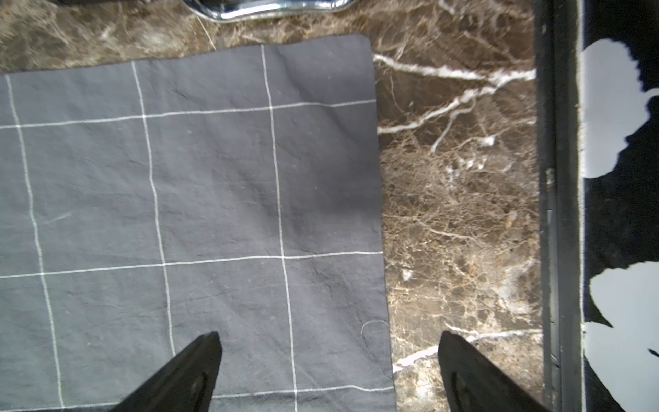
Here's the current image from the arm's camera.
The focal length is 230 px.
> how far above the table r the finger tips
around 78mm
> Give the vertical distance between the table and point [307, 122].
around 0mm
